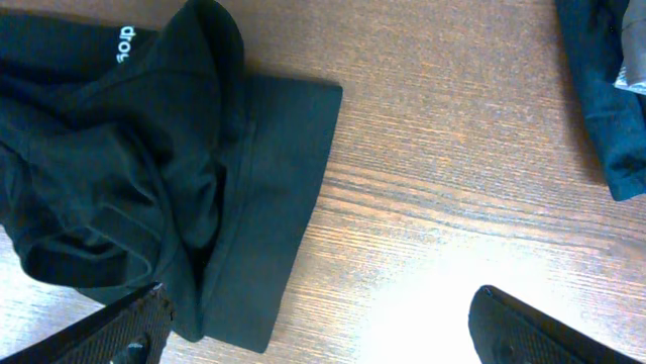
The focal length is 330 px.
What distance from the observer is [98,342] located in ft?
0.21

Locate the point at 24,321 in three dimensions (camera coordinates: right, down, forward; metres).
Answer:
(-0.247, 0.117, 0.272)

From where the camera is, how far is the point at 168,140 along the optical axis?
20.9 cm

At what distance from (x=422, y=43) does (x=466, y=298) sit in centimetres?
19.3

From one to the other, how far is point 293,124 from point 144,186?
109mm

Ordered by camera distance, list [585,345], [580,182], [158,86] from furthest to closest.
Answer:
[580,182] > [158,86] > [585,345]

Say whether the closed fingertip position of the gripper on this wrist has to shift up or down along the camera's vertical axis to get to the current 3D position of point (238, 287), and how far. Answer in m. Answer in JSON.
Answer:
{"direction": "down", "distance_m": 0.046}

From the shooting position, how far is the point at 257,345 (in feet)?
0.82

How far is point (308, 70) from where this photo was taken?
25.1cm

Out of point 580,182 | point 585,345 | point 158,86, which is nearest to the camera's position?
point 585,345

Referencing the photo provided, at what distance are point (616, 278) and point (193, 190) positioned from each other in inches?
12.10

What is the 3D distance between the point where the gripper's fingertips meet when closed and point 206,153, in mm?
153

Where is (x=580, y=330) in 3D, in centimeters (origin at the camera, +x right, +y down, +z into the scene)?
(19.1, 10.9, 23.7)

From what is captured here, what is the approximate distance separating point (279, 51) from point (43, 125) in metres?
0.17

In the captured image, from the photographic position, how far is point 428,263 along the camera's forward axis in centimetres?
24.5

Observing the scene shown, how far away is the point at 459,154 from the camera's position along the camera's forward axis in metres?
0.24

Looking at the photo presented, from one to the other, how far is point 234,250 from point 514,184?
21.3 cm

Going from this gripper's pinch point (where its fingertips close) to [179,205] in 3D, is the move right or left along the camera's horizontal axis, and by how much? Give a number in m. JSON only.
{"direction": "left", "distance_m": 0.096}

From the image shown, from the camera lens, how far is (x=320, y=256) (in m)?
0.25

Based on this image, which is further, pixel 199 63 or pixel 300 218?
pixel 300 218

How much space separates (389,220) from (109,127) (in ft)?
0.65

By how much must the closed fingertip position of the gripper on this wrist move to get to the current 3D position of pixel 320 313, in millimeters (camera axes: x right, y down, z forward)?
(0, 68, 158)

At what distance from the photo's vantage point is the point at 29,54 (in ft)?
0.84

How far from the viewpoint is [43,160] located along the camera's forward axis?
217mm

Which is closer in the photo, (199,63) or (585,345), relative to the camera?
(585,345)

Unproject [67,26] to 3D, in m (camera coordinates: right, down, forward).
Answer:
(-0.198, -0.120, 0.254)
